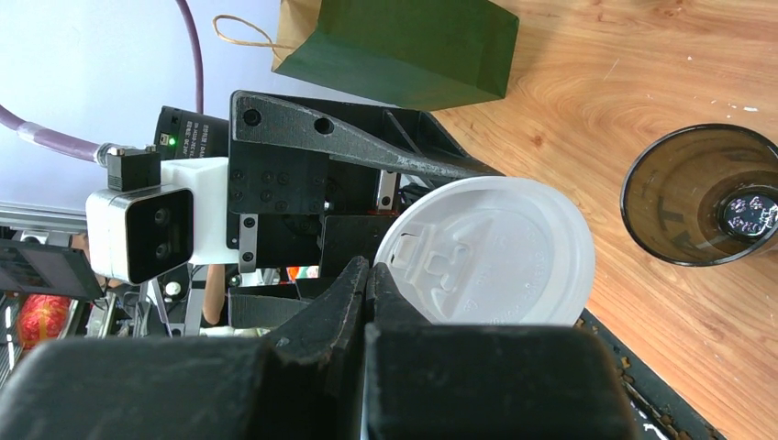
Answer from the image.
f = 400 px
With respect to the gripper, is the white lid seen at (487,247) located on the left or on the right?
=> Right.
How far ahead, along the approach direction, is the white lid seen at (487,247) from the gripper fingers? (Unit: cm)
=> 1.1 centimetres.
